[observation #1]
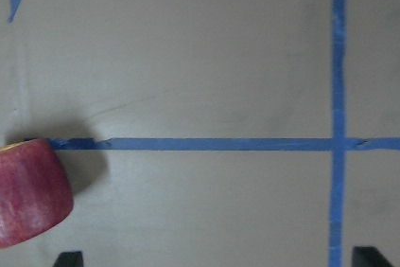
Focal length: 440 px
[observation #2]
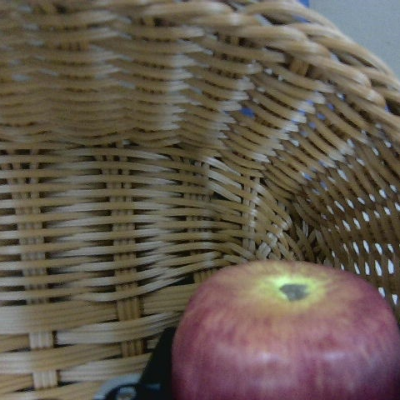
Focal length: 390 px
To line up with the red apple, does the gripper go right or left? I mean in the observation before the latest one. Left
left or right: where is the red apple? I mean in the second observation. Right
